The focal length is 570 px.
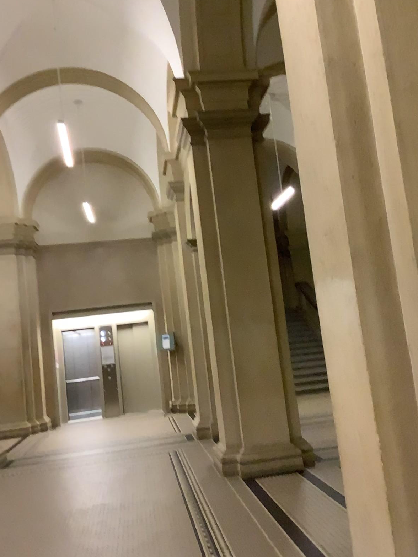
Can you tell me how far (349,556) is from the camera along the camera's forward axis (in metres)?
3.39

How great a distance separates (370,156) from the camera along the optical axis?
7.99ft

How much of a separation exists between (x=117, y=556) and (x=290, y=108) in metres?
3.37

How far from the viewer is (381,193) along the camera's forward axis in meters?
2.40

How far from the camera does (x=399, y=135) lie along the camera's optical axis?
7.49 feet

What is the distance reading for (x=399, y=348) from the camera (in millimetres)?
2306

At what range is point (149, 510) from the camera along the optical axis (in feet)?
16.4

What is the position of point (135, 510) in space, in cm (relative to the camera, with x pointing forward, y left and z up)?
(503, 64, -203)

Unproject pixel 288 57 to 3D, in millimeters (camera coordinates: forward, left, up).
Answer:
(2790, -392, 1097)

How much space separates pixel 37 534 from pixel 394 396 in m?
3.62

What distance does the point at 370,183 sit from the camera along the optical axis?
242 cm

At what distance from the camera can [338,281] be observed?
2.49m

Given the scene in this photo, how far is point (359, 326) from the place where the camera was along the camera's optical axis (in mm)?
2431

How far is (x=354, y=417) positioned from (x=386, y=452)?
0.27m

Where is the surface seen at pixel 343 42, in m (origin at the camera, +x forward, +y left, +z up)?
(2.49, -0.60, 1.05)
